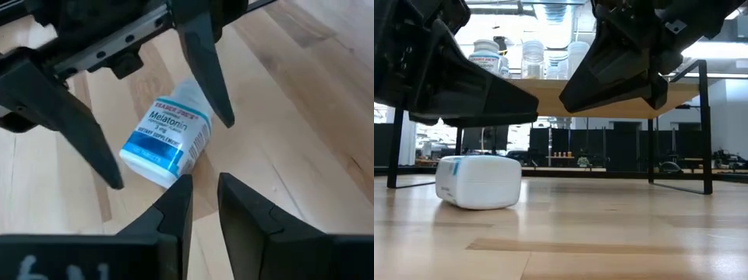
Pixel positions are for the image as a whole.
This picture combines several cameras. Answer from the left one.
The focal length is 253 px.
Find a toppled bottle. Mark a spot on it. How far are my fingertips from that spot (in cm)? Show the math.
Where the fingertips would meet: at (208, 185), depth ~ 10.9 cm
Toppled bottle: at (166, 144), depth ~ 17.7 cm
Ahead = object depth - fingertip depth = 17.7 - 10.9 = 6.8 cm
Right of the fingertips ~ -2.3 cm
Down from the fingertips ~ -1.7 cm
Straight-line distance = sqrt(ahead**2 + right**2 + down**2) = sqrt(6.8**2 + (-2.3)**2 + (-1.7)**2) = 7.4 cm
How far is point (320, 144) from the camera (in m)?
0.198
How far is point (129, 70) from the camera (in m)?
0.174
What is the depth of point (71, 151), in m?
0.247
